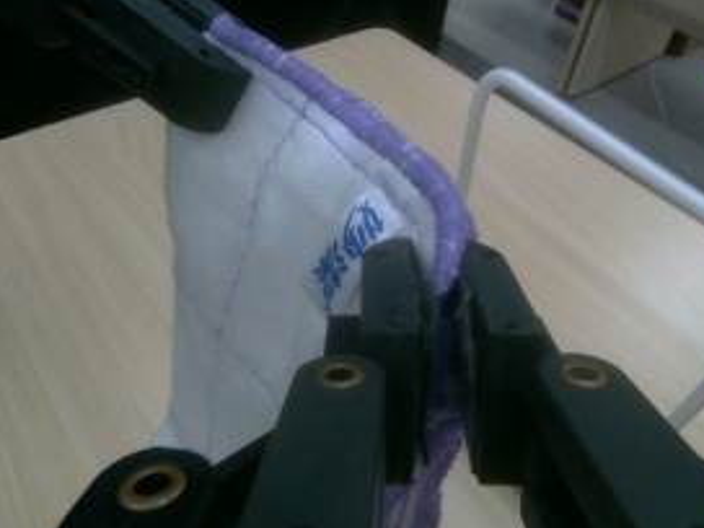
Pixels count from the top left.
> Compare the depth of pixel 557,84 and pixel 418,247; which is closer to the camera?
pixel 418,247
> What is the Euclidean distance between pixel 1,454 and pixel 314,311?
roughly 28.6 centimetres
> Please tell me the depth of pixel 627,91 as seen from the camera.
roughly 177.6 centimetres
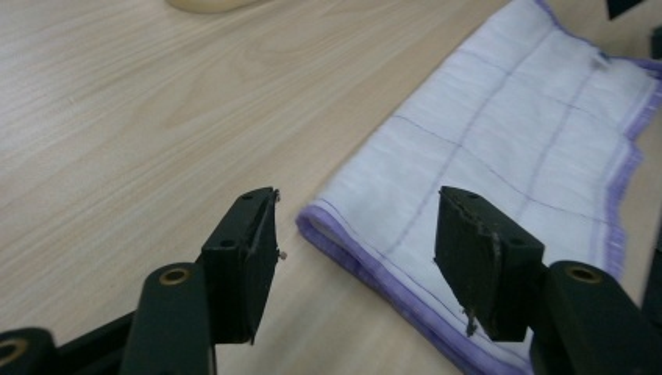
> Compare the depth of pixel 547,136 and pixel 313,333; which is closer to the camera?
pixel 313,333
> What is the Euclidean distance between pixel 505,160 and pixel 323,108?
roughly 11.5 centimetres
> Please tell me the depth of pixel 511,69 as seen from the camera.
roughly 25.5 centimetres
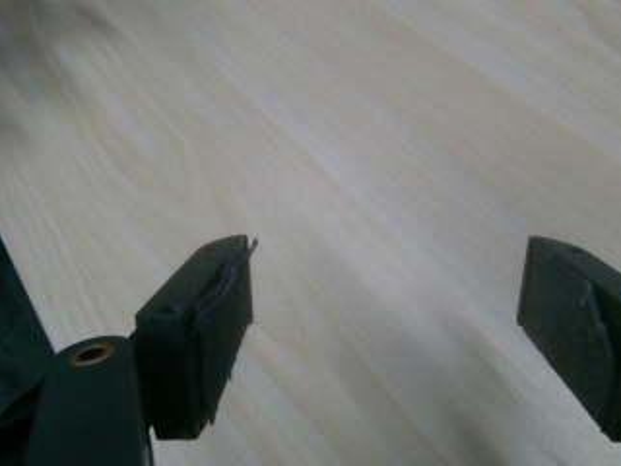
> What is the Euclidean distance between pixel 488,47 and pixel 334,237?
roughly 11.4 centimetres
> Please tell me the depth of pixel 152,243 as seen from the camera.
roughly 15.9 centimetres
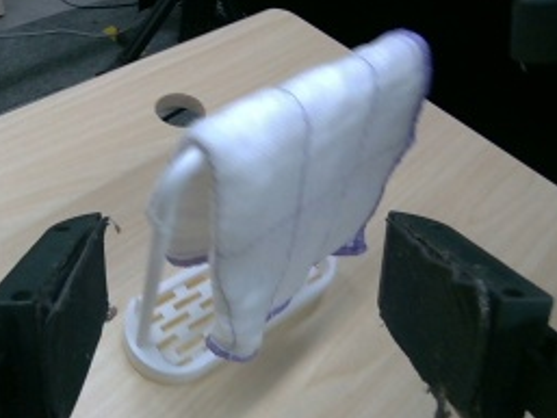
> What is the Euclidean distance between pixel 311,332 and pixel 293,94?
roughly 21.4 centimetres
> Please tell me the depth of pixel 293,94 as seen from the camera.
roughly 17.6 centimetres
